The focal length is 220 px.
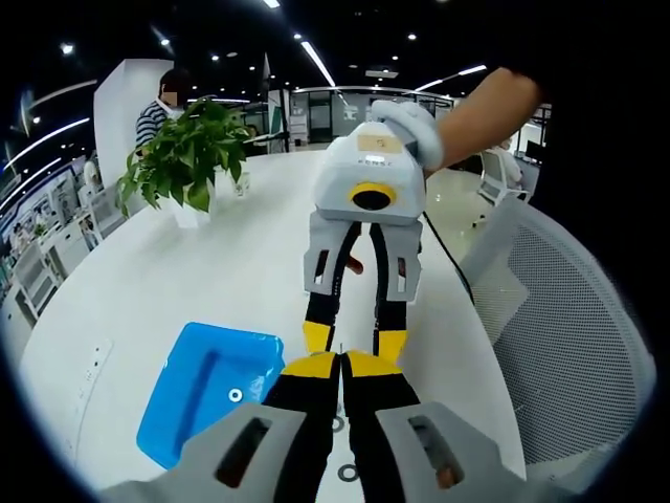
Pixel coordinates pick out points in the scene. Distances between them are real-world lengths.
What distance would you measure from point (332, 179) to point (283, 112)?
1.83 m

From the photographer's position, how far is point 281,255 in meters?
0.40

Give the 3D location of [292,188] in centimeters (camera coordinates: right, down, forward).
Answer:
(-16.6, -22.7, 74.5)

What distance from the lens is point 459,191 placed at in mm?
3388

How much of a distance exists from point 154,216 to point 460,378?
1008mm

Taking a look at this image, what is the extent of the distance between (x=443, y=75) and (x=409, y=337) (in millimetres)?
6356

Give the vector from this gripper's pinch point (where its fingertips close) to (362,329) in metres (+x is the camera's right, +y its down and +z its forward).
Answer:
(0.025, 0.037, 0.148)

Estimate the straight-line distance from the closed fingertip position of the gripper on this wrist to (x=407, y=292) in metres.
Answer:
0.07

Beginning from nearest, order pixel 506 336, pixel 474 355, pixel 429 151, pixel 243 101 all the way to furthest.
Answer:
pixel 429 151, pixel 474 355, pixel 506 336, pixel 243 101

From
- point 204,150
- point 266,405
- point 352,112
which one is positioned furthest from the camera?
point 352,112

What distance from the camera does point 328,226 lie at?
0.571 feet

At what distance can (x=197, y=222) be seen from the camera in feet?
1.69

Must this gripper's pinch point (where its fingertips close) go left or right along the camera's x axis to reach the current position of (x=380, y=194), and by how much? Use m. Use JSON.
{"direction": "right", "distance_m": 0.019}

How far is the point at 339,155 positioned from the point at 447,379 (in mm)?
241

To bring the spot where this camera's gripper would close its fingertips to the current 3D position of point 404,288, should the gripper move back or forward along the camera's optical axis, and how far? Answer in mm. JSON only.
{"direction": "forward", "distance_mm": 45}

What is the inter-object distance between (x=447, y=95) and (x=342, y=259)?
23.452 ft

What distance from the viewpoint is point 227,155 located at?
429 mm

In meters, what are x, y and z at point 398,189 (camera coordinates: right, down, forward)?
(0.033, -0.036, 0.118)

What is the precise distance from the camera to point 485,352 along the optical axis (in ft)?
0.70

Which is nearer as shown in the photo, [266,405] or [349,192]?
[266,405]

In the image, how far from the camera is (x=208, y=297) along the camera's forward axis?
307mm

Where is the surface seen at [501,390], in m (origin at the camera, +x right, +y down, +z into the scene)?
(0.187, 0.159, 0.166)

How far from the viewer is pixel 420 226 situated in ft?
0.55

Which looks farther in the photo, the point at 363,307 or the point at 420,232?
the point at 363,307

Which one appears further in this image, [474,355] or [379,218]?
[474,355]

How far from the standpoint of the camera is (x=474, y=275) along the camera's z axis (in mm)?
329

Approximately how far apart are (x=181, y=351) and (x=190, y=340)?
0.02m
